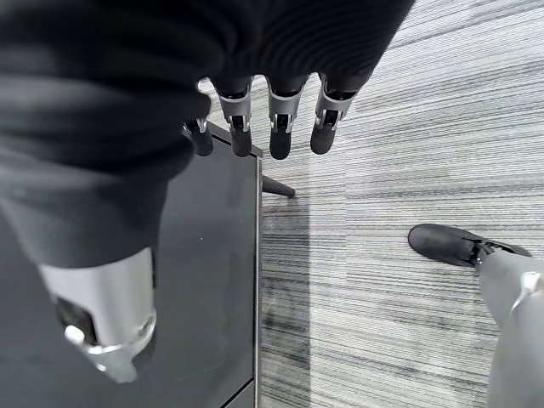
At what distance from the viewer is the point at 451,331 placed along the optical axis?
481 millimetres

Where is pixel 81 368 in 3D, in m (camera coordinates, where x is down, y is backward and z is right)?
(0.125, -0.222, -0.147)

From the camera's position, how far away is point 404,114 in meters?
0.545

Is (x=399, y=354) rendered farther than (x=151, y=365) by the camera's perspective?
Yes

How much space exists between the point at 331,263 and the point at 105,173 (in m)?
0.586

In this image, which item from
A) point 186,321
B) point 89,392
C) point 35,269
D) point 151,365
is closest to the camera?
point 35,269

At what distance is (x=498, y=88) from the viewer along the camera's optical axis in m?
0.470

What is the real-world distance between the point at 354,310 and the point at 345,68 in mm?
568

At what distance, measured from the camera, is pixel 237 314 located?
397 mm

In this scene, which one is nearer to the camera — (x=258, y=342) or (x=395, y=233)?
(x=258, y=342)

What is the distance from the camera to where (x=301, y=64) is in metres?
0.081

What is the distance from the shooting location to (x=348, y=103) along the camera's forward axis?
129 millimetres

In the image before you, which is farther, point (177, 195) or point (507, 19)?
point (507, 19)

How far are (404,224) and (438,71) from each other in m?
0.301

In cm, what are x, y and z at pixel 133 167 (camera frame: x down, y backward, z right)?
(-1.2, -6.4, -3.0)

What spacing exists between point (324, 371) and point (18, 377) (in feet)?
1.839

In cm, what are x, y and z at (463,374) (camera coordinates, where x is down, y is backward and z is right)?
(27.5, -46.8, 35.7)

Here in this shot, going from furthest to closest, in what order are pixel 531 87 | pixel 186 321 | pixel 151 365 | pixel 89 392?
pixel 531 87 → pixel 186 321 → pixel 151 365 → pixel 89 392

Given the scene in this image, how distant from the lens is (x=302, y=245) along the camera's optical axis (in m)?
0.642

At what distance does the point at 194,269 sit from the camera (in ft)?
1.079

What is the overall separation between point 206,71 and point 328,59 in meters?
0.038

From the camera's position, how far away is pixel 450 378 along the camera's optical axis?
0.478 meters

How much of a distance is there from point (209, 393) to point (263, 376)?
0.376 meters
